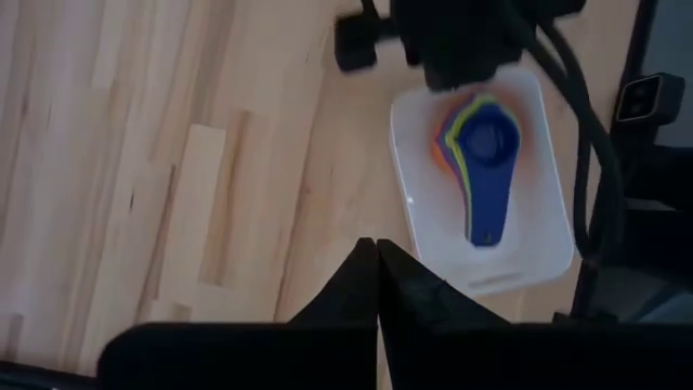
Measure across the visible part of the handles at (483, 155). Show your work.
Real span ≈ 12.3 cm
Opposite edges: (468, 104), (504, 223)
Span in pixels = √((504 - 468)² + (223 - 104)²) = 124 px
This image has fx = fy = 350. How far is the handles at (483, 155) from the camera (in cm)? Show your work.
Distance = focal length · real span / span in pixels = 350 · 12.3 / 124 = 34.7 cm
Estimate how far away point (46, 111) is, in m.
0.387
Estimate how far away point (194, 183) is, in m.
0.392
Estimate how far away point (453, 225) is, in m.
0.399
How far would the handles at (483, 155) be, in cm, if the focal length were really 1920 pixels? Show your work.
Distance = focal length · real span / span in pixels = 1920 · 12.3 / 124 = 190.5 cm
